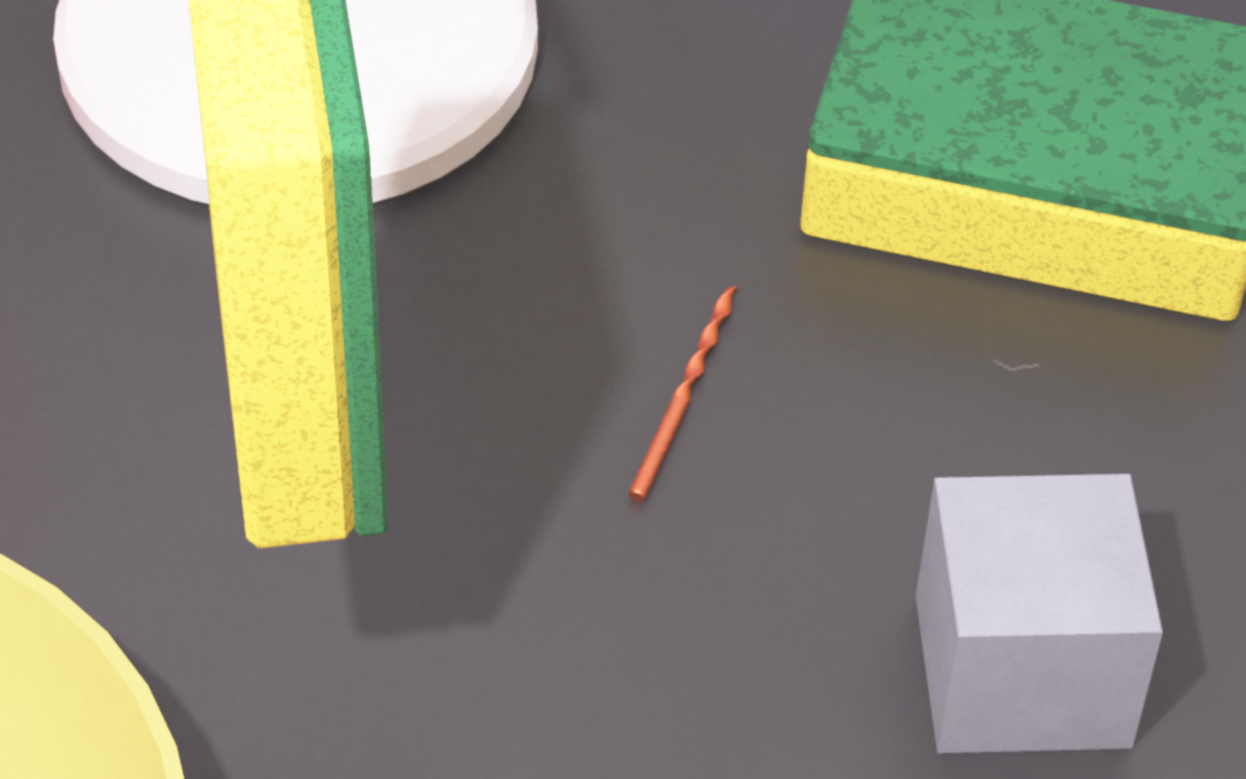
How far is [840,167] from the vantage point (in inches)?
28.03

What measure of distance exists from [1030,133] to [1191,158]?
1.46 inches

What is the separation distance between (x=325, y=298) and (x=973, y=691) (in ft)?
0.589

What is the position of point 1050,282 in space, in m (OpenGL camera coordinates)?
(0.100, 0.025, -0.721)

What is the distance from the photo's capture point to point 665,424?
0.687 m

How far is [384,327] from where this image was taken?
2.328ft

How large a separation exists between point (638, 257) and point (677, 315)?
0.068 feet

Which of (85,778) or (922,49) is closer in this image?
(85,778)

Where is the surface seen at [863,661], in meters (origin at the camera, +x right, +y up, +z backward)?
(0.051, -0.058, -0.650)

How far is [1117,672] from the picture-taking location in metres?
0.616

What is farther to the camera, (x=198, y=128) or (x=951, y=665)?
(x=198, y=128)

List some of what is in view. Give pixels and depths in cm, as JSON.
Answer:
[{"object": "cube", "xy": [1036, 612], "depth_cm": 60.9}]

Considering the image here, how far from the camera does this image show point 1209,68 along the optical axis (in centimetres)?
72.6

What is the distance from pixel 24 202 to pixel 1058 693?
278mm

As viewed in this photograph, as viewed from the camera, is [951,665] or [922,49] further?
[922,49]

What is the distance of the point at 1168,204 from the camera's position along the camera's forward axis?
0.696m

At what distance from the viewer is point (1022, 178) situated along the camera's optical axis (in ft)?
2.298

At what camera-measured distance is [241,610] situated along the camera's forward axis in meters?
0.655
